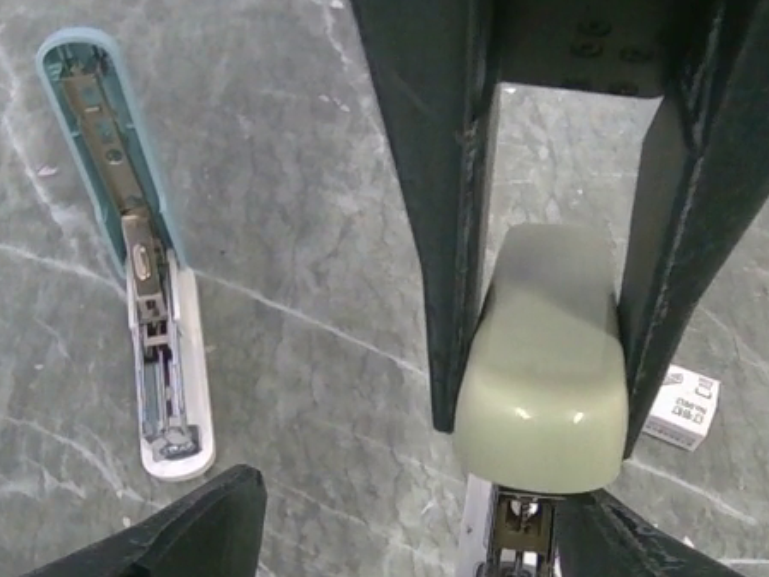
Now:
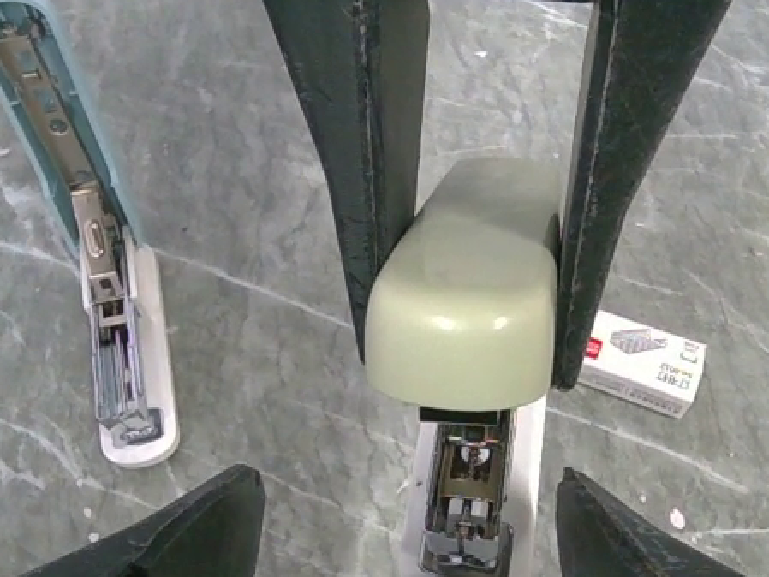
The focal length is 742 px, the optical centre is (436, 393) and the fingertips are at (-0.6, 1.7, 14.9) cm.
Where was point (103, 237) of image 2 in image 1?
[150, 260]
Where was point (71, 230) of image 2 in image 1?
[119, 252]
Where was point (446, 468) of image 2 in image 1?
[501, 523]
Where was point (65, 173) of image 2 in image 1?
[117, 199]
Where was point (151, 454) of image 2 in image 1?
[189, 469]
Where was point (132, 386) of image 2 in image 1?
[173, 403]
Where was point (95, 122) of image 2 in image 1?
[147, 152]
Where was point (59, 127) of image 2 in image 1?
[114, 157]
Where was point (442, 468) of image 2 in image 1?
[498, 523]
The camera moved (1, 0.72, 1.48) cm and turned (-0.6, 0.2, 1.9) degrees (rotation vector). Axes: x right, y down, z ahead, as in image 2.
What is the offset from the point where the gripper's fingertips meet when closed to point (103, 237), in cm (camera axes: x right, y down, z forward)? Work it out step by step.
Same point in image 1: (150, 260)
Lens distortion: small
Without the rotation = (150, 260) rotated by (0.6, -0.2, -1.9) degrees = (142, 261)
Parallax in x = 142 − 103 = 39 px
Pixels from centre = 142 − 436 = -294 px
Depth = (focal length × move right − pixels from centre × move ahead) / parallax = (742 × 1 − (-294) × 1.48) / 39 = (742 − (-435.12)) / 39 = 1177.12 / 39 = 30.2 cm
Right of the camera = (x − centre x) × depth / focal length = (103 − 436) × 30.2 / 742 = -13.6 cm
Down from the camera = (y − centre y) × depth / focal length = (237 − 393) × 30.2 / 742 = -6.3 cm
From the fingertips = (right, down, depth) − fingertips = (-13.6, -6.3, 30.2) − (-0.6, 1.7, 14.9) = (-13.0, -8.0, 15.3) cm
Is that point where the fingertips would close? no
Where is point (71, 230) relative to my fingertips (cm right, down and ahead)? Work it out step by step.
Same point in image 1: (119, 252)
Lens distortion: small
Without the rotation = (119, 252) rotated by (0.6, -0.2, -1.9) degrees = (111, 254)
Parallax in x = 111 − 71 = 40 px
Pixels from centre = 111 − 436 = -325 px
Depth = (focal length × move right − pixels from centre × move ahead) / parallax = (742 × 1 − (-325) × 1.48) / 40 = (742 − (-481)) / 40 = 1223 / 40 = 30.6 cm
Right of the camera ≈ -15.2 cm
Down from the camera ≈ -6.8 cm
From the fingertips = (right, down, depth) − fingertips = (-15.2, -6.8, 30.6) − (-0.6, 1.7, 14.9) = (-14.6, -8.5, 15.7) cm
Is that point where the fingertips would close? no
